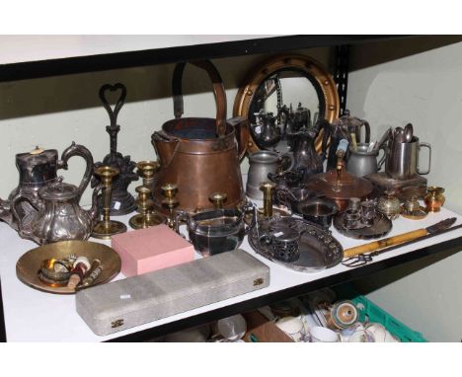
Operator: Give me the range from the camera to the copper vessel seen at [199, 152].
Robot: 2.72 m.
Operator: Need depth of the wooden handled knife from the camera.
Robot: 2.74 m.
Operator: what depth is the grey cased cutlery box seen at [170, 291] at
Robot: 2.43 m.
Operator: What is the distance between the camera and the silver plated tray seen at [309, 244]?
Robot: 2.73 m.
